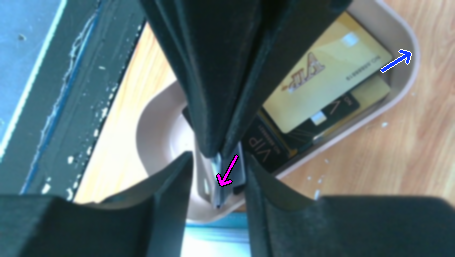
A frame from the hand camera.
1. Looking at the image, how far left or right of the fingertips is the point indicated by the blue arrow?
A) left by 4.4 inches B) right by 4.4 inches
B
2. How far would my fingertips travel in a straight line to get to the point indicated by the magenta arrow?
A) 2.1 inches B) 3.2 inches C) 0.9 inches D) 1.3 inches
D
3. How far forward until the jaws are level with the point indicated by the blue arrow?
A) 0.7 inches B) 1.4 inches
B
